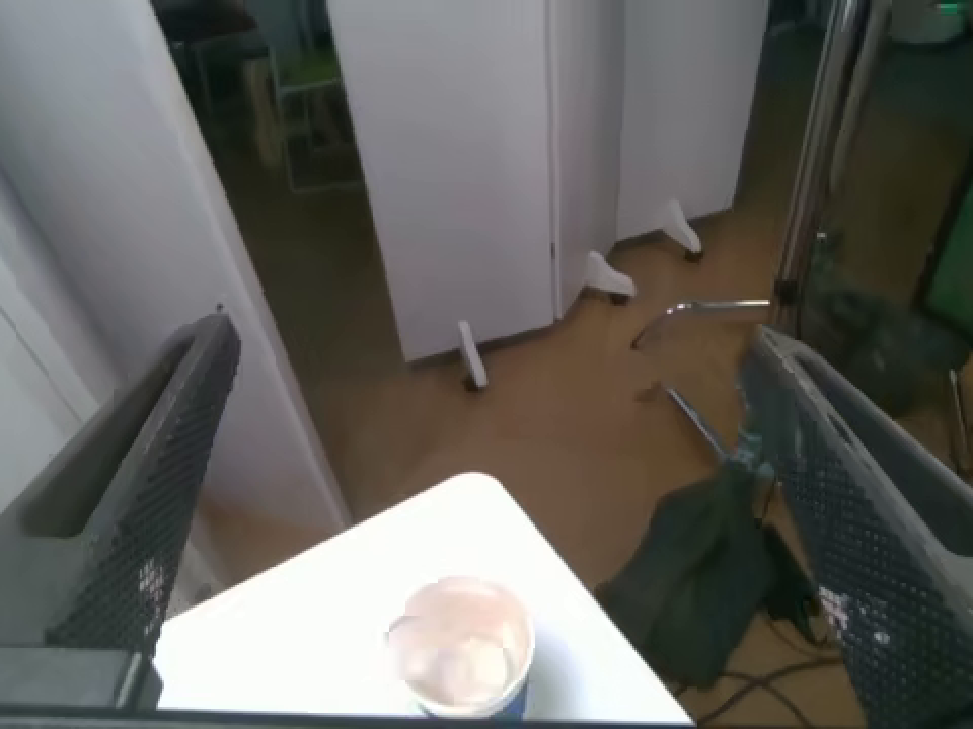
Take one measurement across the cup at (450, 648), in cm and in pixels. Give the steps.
True size ~ 7.4 cm
Endpoints: (390, 648), (534, 648)
Size in the image = 534 - 390 = 144 px
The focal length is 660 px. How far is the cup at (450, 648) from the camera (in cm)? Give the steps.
Depth = focal length * true size / size in the image = 660 * 7.4 / 144 = 33.9 cm
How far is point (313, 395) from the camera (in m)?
1.652
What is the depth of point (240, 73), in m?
2.402
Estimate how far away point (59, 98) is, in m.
0.812
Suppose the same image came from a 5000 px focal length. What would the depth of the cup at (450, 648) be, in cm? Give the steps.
Depth = focal length * true size / size in the image = 5000 * 7.4 / 144 = 256.9 cm
